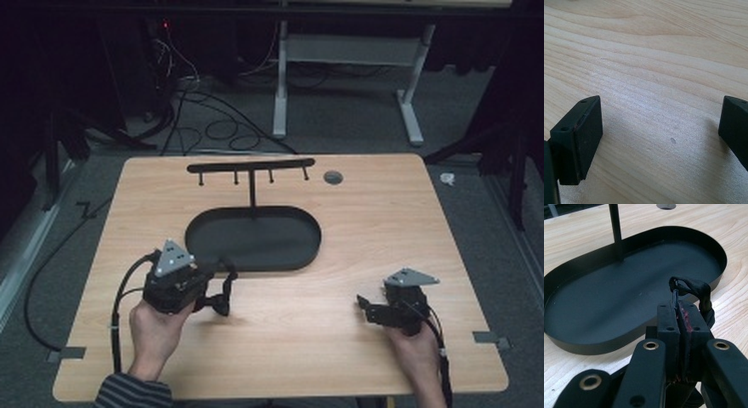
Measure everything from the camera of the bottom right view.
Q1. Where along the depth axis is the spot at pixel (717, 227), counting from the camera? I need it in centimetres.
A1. 39.6

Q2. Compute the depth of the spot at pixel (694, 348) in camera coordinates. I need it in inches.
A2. 3.1

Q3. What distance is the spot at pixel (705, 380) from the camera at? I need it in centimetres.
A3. 7.5

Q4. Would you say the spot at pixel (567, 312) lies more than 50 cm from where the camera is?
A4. Nope.

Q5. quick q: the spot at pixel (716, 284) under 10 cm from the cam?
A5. Nope.

